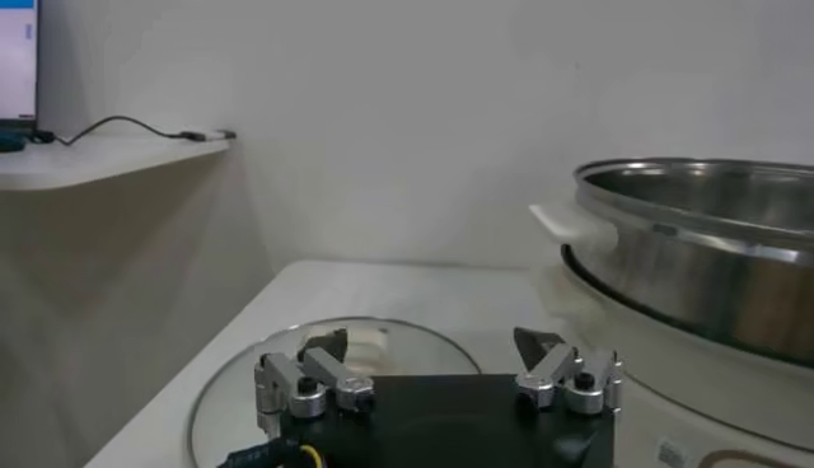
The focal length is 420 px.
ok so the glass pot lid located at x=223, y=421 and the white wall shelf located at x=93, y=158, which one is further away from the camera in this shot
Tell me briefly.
Farther: the white wall shelf
